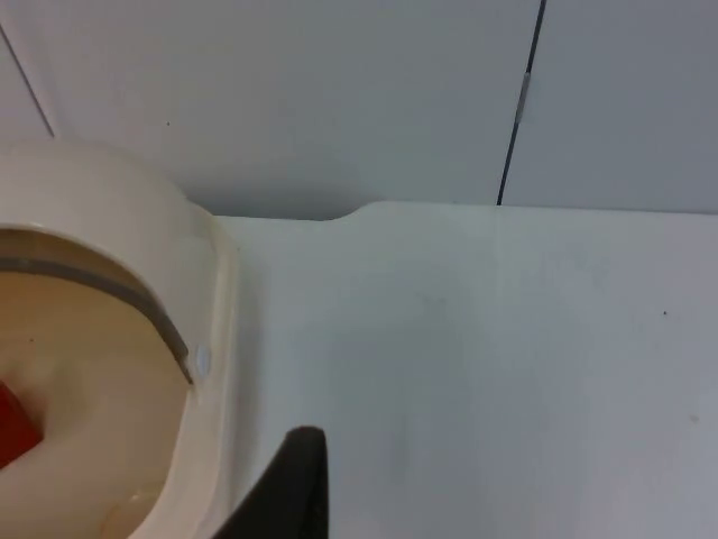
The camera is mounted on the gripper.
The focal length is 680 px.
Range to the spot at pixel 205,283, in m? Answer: 0.388 metres
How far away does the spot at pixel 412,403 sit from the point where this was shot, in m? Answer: 0.512 metres
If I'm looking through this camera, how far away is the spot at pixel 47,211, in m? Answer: 0.291 metres
